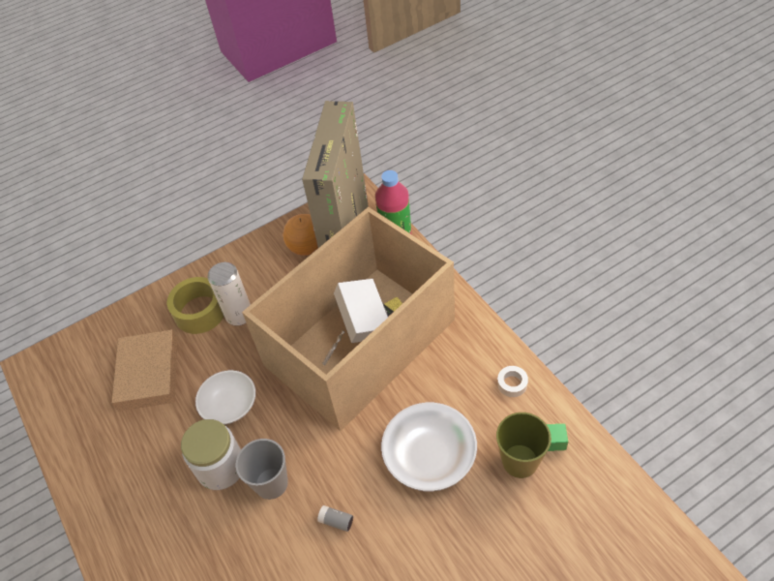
Euclidean distance the can seen at column 229, row 291 to the cup seen at column 522, row 443: 1.9 ft
camera range to the spot at column 527, row 421: 3.9 ft
the cube seen at column 558, row 437 distance to camera: 4.0 ft
